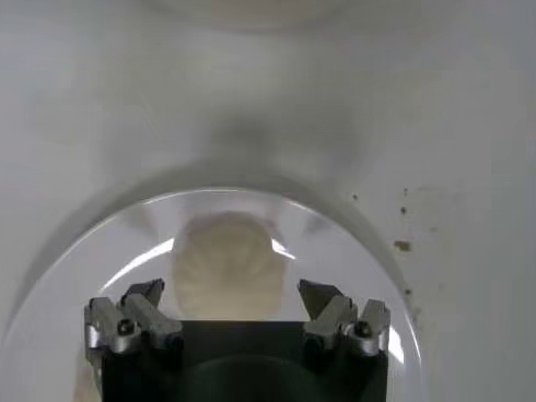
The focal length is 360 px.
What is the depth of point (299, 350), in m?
0.149
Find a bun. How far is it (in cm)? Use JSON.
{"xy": [225, 265], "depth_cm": 27.2}
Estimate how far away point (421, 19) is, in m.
0.312
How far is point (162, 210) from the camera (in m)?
0.264
